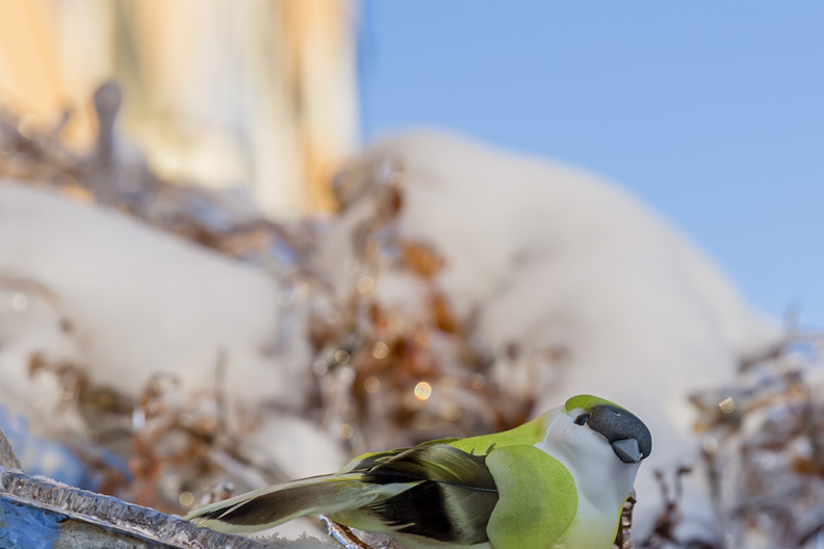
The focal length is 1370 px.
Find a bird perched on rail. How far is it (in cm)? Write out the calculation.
Location: (477, 492)
Edge pixels: (186, 517), (636, 473)
Apparent size = sqrt((636 - 186)^2 + (517 - 473)^2) = 452 px
Real size ≈ 12.4 cm
Depth = focal length * real size / apparent size = 1370 * 12.4 / 452 = 37.6 cm
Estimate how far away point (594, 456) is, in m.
0.39
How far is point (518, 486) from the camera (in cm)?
37.7
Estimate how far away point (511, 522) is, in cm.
37.6
